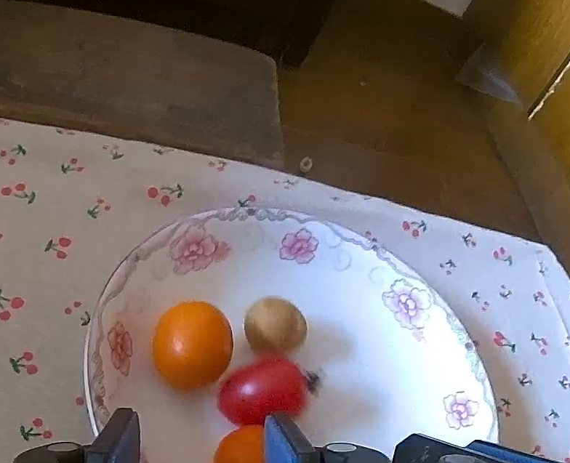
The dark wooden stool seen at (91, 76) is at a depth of 34.6 centimetres.
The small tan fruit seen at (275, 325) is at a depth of 23.3 centimetres.
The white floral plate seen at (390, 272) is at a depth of 27.9 centimetres.
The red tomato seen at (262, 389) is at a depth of 19.8 centimetres.
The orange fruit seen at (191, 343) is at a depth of 20.4 centimetres.
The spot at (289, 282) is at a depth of 27.1 centimetres.
